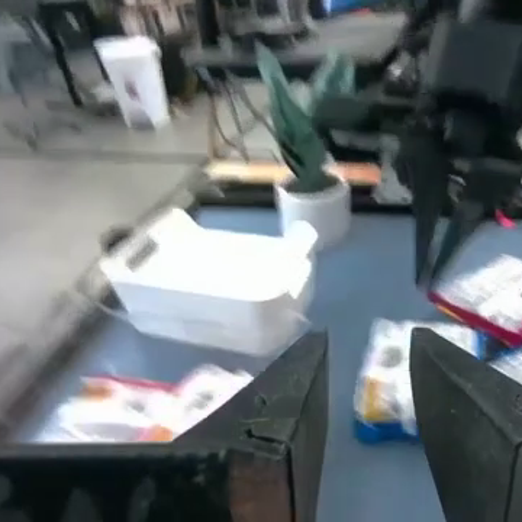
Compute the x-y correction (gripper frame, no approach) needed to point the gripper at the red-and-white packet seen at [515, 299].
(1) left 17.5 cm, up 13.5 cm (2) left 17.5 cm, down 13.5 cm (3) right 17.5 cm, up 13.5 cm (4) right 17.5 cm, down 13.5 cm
4
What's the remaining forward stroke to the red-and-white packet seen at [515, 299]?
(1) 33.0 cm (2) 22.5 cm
1
